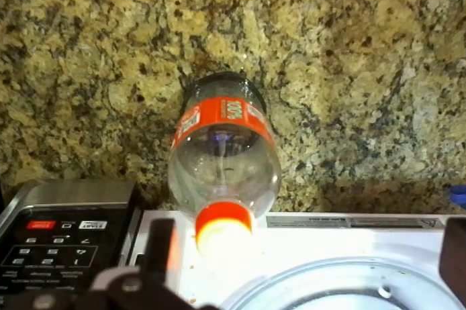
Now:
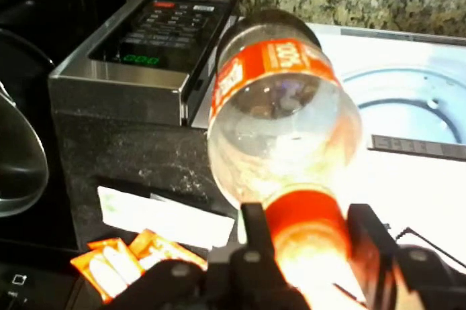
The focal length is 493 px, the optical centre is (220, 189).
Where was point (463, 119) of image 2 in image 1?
[421, 304]
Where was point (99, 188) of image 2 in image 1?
out of view
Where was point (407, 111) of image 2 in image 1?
[357, 300]
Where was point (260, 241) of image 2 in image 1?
on the gripper
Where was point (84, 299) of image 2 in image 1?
out of view
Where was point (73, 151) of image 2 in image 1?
out of view
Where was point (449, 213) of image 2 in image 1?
out of view
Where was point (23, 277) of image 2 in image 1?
out of view
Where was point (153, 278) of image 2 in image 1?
on the gripper
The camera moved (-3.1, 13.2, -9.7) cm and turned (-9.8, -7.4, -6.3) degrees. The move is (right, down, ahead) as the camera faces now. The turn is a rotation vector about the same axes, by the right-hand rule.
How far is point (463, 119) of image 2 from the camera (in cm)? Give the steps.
Match in image 1: (421, 304)
Lens distortion: small
With the camera's turn undone = (421, 304) rotated by (9.8, 7.4, 6.3) degrees = (482, 247)
Shift in y = 247 − 119 = 128 px
Pixels from centre = 247 − 189 = 58 px
Depth = (focal length × move down − pixels from centre × move ahead) / shift = (493 × 13.2 − 58 × (-9.7)) / 128 = (6507.6 − (-562.6)) / 128 = 7070.2 / 128 = 55.2 cm
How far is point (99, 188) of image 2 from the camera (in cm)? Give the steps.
Match in image 1: out of view, so can't triangulate
Depth by eye ≈ 39.0 cm
